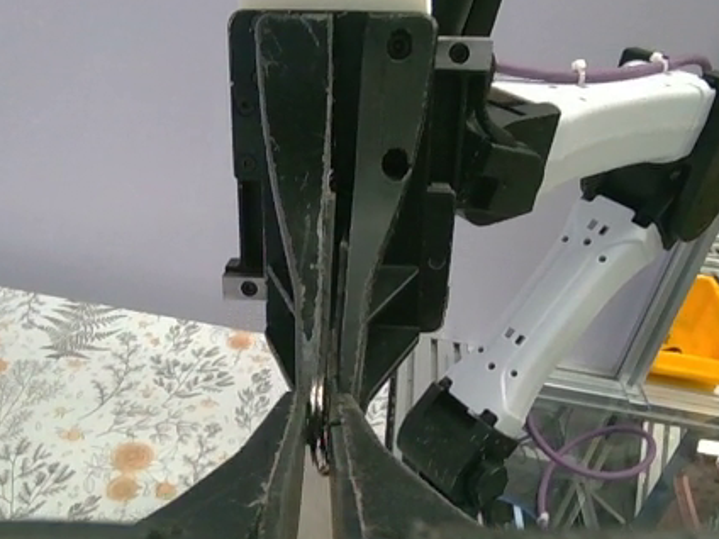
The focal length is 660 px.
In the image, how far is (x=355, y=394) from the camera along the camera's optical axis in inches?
6.25

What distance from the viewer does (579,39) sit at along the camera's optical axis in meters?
0.69

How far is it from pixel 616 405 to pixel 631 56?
48.5cm

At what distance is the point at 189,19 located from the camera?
0.71 m

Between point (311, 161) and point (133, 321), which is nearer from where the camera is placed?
point (311, 161)

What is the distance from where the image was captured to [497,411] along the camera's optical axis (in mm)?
505

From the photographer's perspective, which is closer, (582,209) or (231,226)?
(582,209)

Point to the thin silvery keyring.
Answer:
(317,414)

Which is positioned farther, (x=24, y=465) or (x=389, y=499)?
(x=24, y=465)

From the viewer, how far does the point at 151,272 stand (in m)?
0.86

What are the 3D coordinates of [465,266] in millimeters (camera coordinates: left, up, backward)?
(-131, 2, -836)

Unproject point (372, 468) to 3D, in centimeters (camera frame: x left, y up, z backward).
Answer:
(-0.2, -3.1, -9.9)

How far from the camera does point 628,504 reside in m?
0.67

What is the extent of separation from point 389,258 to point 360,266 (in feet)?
0.14

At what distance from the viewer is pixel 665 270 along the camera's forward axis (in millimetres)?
799

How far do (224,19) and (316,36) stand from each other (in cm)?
57.6

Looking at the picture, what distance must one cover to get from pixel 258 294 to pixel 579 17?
1.896 ft

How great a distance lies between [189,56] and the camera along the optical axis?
2.399ft
